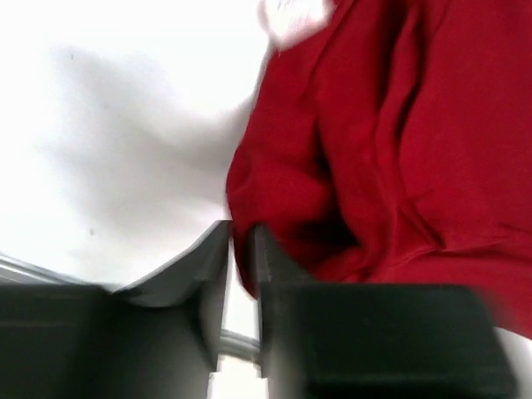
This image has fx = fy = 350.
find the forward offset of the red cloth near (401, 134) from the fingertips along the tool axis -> 65 mm.
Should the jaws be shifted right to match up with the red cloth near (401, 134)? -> Yes.
